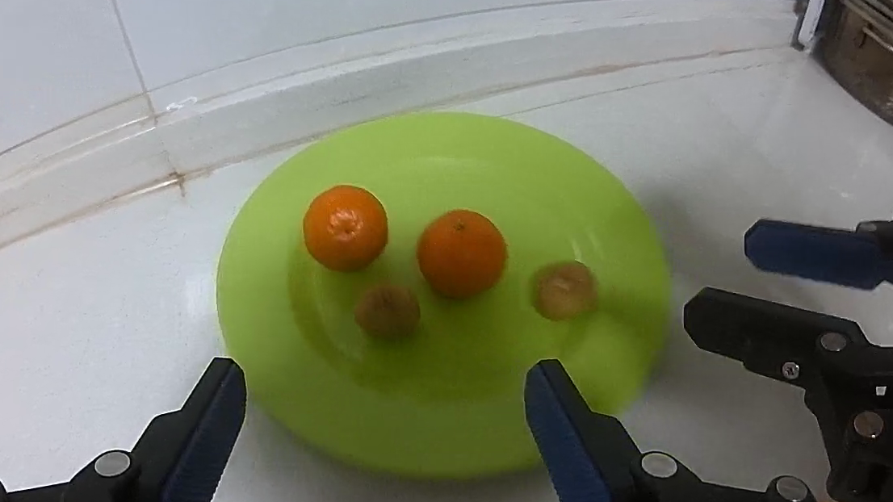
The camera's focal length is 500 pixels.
> Perspective aside, which is larger in reality, the brown fruit at (388, 311) or the green plate at (433, 403)?
The green plate
> In camera-relative terms, what left/right, up/down and forward/back movement carries the green plate at (433, 403) to the position of the brown fruit at (388, 311)?
Left 0.7 inches, then up 1.4 inches, then forward 0.6 inches
